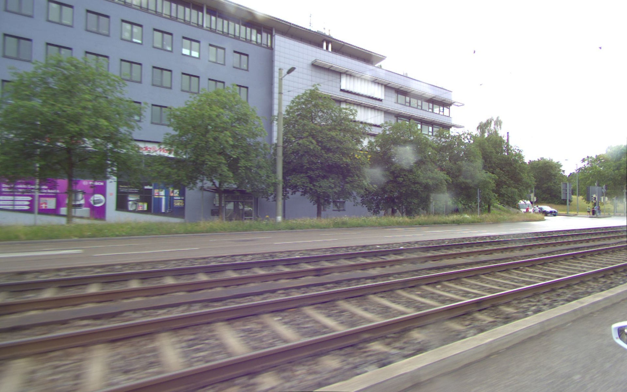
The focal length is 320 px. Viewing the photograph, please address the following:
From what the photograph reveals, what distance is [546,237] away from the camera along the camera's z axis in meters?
15.6

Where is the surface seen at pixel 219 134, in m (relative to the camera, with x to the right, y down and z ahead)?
(-5.68, -3.62, 18.88)

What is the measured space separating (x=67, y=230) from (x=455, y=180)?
33067 mm

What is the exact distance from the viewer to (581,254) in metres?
10.2

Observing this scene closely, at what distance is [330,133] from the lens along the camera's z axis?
24.5 metres

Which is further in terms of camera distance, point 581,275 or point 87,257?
point 87,257

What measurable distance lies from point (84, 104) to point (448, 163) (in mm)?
31570

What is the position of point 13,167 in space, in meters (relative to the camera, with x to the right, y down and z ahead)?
(-15.24, -1.52, 16.19)

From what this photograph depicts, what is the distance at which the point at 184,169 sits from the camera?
64.5 feet

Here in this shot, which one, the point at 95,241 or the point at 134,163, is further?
the point at 134,163

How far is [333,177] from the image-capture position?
2522 centimetres

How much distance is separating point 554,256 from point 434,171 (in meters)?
21.0

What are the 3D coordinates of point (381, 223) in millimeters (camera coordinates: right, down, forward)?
(5118, 1909, 25006)

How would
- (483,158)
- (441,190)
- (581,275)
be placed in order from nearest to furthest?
(581,275)
(441,190)
(483,158)

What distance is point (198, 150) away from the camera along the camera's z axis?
19.2 m

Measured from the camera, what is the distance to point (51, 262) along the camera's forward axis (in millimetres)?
7780

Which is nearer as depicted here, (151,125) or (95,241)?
(95,241)

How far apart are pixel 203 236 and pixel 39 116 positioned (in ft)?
31.1

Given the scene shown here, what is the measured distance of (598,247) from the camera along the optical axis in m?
11.6

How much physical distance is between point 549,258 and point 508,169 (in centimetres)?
3415

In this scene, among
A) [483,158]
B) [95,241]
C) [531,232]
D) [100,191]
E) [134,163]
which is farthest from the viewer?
[483,158]

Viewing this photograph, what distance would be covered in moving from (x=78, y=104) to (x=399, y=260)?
58.7 feet

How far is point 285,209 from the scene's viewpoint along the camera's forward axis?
38.3 metres
